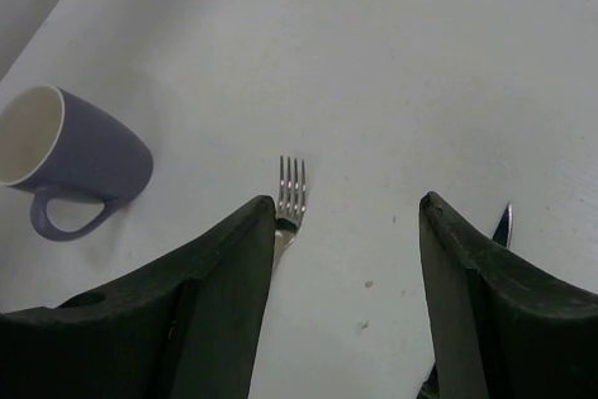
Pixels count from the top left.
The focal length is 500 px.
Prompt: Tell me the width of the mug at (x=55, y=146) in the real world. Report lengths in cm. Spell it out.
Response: Twelve centimetres.

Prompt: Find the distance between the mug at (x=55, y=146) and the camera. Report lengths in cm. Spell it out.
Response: Thirty-five centimetres.

